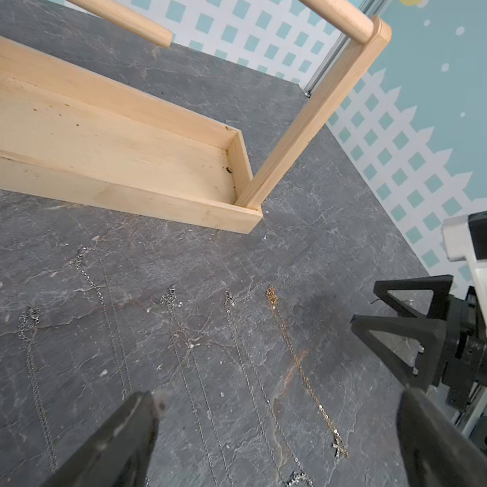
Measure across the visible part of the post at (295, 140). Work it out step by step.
Physical size ≈ 21.4 cm
Opposite edges: (245, 207), (384, 22)
Size in the image = √((384 - 245)² + (207 - 22)²) = 231 px
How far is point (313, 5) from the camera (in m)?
0.22
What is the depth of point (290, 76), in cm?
83.9
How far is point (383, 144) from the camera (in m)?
0.78
